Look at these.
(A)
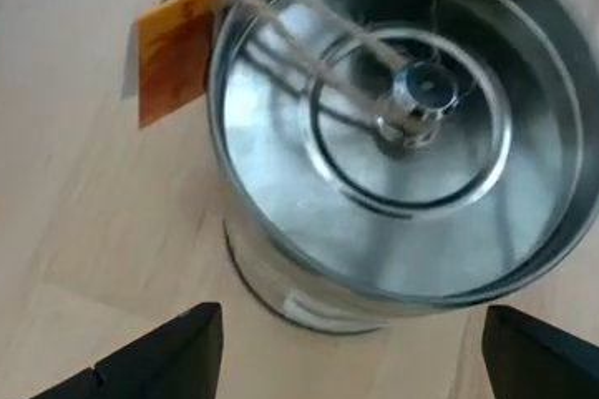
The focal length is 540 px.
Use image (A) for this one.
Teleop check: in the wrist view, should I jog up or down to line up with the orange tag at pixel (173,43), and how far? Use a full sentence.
Seen from the wrist camera, the orange tag at pixel (173,43) sits off the gripper axis vertically, at 2.1 inches up.
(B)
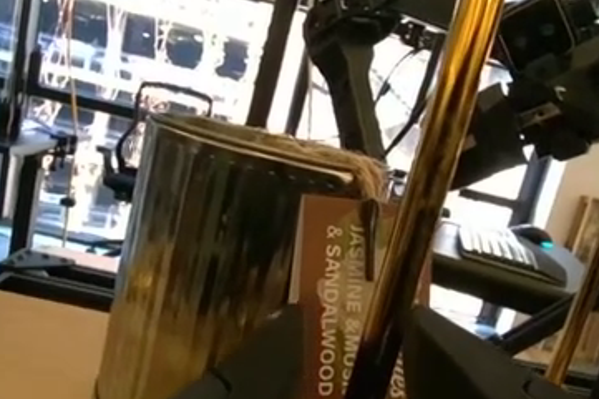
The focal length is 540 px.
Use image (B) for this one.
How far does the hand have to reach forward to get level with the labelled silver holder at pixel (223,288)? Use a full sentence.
For the fingertips to be even with the labelled silver holder at pixel (223,288), the arm must advance 1.0 inches.
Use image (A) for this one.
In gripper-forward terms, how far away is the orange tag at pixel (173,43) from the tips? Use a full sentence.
Depth-wise, along the approach, the orange tag at pixel (173,43) lies in front of the fingers by 1.0 inches.
